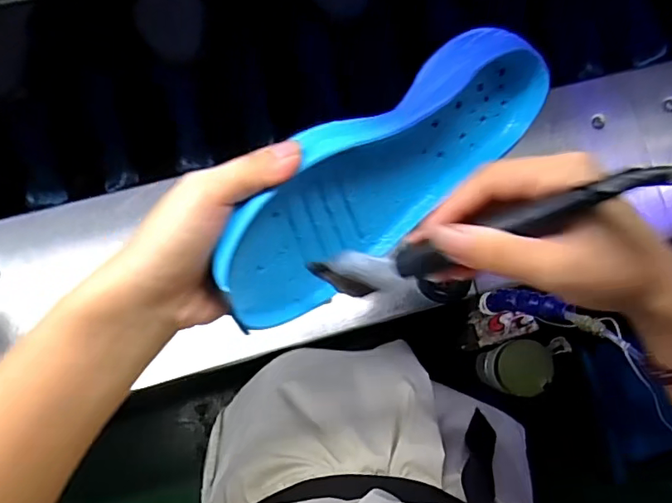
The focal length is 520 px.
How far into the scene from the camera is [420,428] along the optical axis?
39.5cm

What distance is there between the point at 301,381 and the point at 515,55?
31.4 cm

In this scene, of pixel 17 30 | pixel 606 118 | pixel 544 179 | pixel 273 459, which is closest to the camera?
pixel 544 179

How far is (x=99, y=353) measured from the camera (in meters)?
0.265

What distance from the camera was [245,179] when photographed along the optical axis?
26.4 cm

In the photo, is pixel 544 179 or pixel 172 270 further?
pixel 172 270

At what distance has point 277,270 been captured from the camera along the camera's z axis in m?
0.304

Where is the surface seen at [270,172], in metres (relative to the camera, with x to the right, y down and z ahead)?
(-0.031, -0.038, 0.269)

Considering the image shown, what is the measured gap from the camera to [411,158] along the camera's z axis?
1.144ft

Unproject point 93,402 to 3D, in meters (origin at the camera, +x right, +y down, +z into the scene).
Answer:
(-0.123, 0.078, 0.273)

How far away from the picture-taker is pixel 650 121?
72.0 cm

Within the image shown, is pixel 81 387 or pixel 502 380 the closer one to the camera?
pixel 81 387

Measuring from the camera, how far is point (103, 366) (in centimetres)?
26.8

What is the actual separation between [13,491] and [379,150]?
26.8cm

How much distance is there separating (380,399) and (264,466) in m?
0.108

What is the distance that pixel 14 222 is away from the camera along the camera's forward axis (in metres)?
0.658

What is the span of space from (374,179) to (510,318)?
17.57 inches

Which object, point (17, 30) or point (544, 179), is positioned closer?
point (544, 179)

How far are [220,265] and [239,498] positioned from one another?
0.227 metres

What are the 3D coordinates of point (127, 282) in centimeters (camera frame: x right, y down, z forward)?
(-9.6, 1.6, 25.5)

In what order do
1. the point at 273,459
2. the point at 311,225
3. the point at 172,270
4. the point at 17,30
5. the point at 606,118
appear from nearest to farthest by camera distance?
the point at 172,270, the point at 311,225, the point at 273,459, the point at 17,30, the point at 606,118

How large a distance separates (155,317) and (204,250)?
0.042 m

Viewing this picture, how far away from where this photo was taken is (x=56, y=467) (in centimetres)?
28.1
